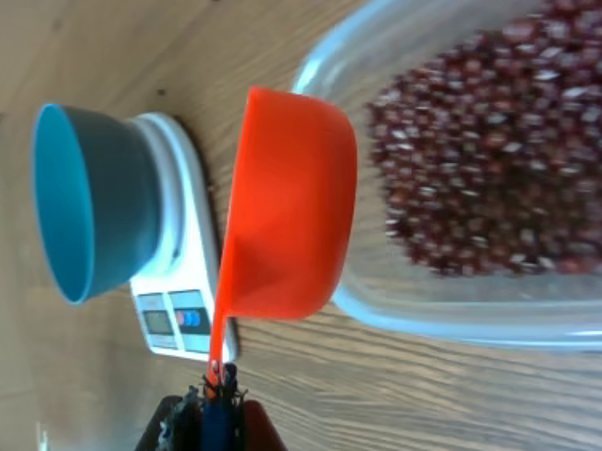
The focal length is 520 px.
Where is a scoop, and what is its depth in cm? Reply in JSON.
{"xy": [280, 208], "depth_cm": 12.1}
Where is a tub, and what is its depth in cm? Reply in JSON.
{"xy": [521, 317], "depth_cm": 14.5}
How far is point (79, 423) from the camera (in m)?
0.877
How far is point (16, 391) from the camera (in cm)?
113.2
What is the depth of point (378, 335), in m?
0.290
